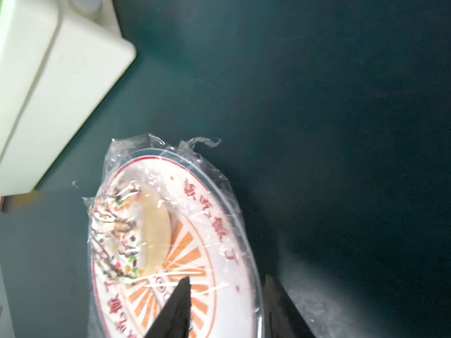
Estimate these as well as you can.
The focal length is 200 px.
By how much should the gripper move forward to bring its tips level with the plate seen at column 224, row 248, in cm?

2.5

